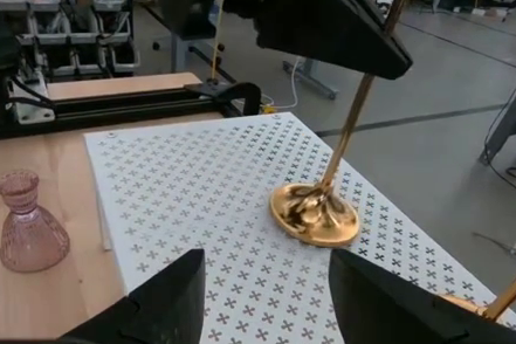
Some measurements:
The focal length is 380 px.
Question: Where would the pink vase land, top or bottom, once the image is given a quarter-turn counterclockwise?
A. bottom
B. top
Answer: A

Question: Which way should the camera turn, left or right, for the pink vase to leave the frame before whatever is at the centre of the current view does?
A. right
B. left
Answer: A

